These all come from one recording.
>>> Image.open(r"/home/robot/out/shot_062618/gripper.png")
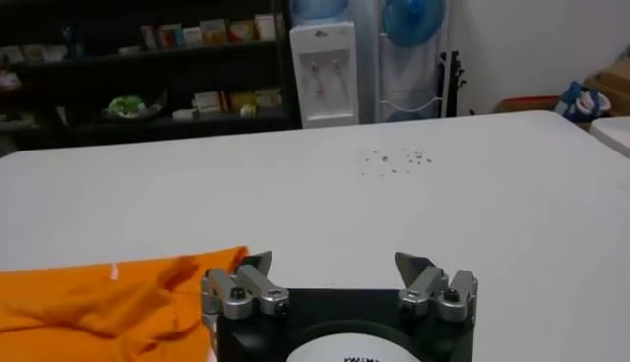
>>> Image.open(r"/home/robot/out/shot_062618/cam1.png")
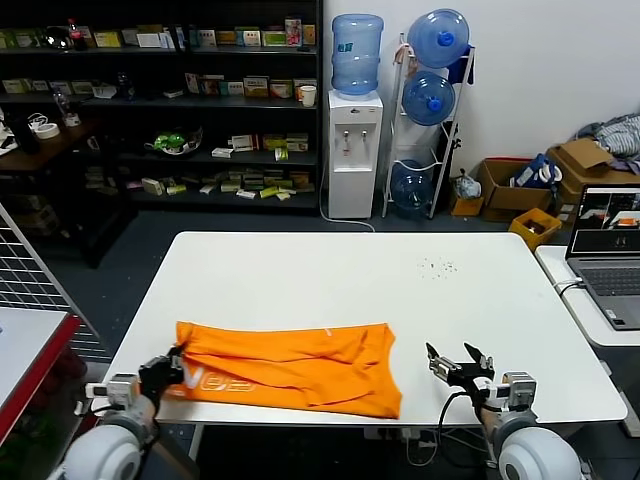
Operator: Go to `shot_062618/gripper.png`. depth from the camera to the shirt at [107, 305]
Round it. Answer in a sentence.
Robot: The distance from the camera to the shirt at [107, 305] is 32 centimeters.
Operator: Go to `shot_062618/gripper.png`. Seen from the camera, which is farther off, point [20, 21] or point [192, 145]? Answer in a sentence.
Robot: When point [20, 21] and point [192, 145] are compared by camera distance, the farther is point [20, 21].
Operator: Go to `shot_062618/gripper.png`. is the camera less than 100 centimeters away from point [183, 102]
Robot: No
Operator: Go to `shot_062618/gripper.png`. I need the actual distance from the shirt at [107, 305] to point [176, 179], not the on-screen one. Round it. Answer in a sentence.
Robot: Between the shirt at [107, 305] and point [176, 179], the distance is 27 centimeters.
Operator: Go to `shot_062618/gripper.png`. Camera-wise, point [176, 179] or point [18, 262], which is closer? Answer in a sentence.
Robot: Of point [176, 179] and point [18, 262], the shallower in depth is point [18, 262].
